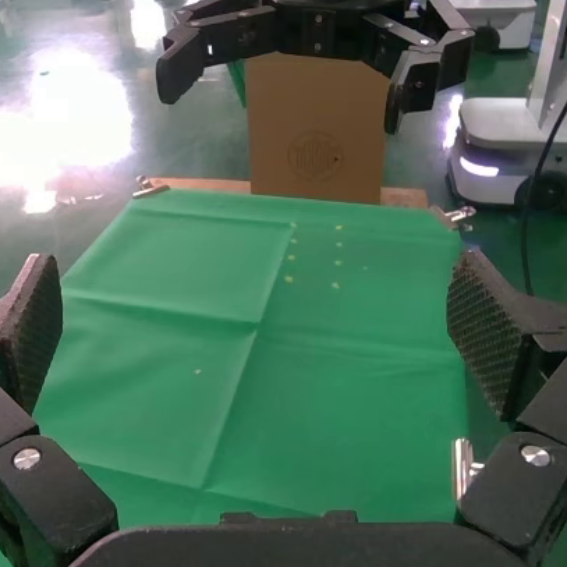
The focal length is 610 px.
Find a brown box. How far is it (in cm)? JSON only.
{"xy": [314, 96], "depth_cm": 156.3}
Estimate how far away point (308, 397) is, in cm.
73.0
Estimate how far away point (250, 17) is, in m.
0.31
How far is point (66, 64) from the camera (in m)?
3.85
